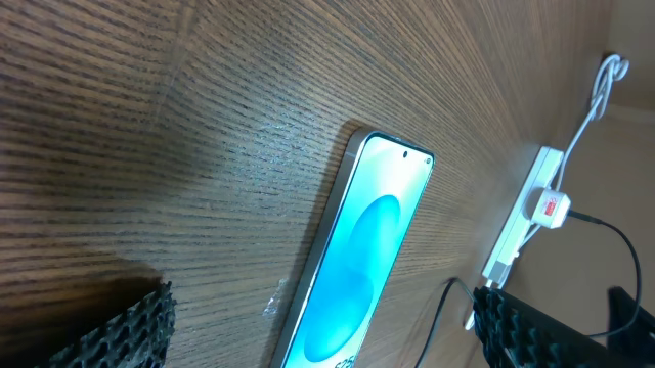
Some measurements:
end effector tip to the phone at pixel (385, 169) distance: 7.2 centimeters
